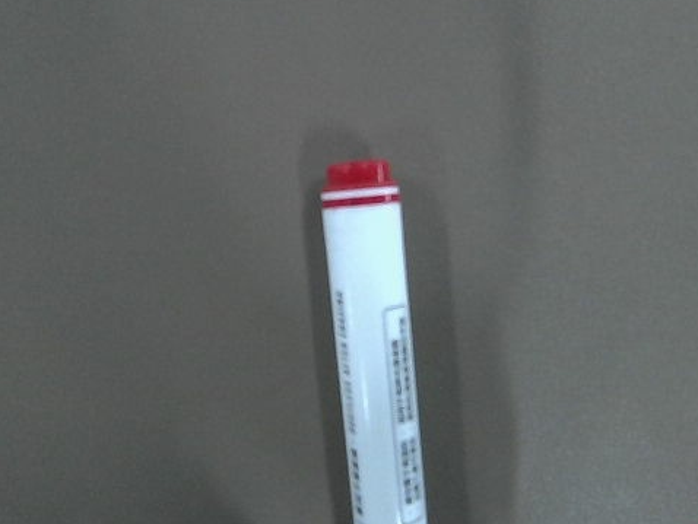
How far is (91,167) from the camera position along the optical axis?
0.454 ft

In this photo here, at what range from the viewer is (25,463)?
0.145m

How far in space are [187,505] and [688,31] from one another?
0.144 meters

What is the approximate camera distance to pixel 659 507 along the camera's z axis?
0.149 metres

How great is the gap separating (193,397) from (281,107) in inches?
2.51

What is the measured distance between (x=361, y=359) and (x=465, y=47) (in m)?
0.066

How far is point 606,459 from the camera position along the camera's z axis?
0.147 m

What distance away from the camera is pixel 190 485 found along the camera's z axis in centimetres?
14.7

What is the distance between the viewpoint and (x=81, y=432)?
145 mm

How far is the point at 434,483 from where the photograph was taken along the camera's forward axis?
0.484 feet

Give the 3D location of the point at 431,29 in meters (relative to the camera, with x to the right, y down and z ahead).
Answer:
(0.017, -0.047, 0.136)

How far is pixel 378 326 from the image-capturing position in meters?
0.130

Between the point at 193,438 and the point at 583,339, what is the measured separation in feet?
0.282

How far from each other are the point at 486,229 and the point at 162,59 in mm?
75

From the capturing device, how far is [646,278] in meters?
0.143

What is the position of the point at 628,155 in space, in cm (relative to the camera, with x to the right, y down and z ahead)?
(5.8, -2.2, 14.0)

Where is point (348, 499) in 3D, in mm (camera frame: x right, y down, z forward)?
(0, 52, 148)
